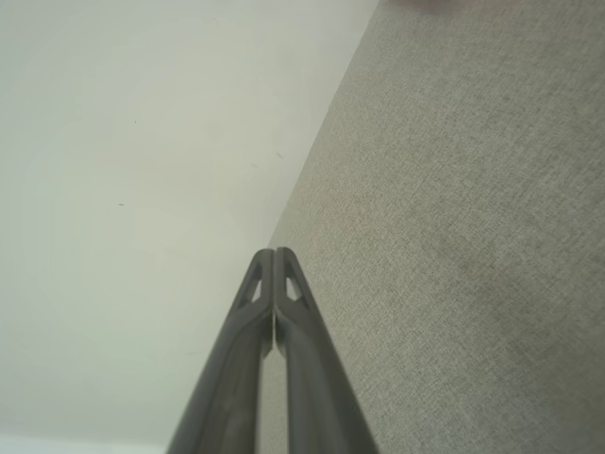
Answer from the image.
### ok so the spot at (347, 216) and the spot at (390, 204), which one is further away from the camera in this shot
spot at (347, 216)

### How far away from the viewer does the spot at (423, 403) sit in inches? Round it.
7

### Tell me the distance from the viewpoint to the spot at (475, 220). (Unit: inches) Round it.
7

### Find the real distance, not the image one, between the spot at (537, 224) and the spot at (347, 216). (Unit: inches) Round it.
7

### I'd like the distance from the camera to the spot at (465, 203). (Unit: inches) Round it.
7

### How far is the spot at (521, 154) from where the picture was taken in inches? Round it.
6

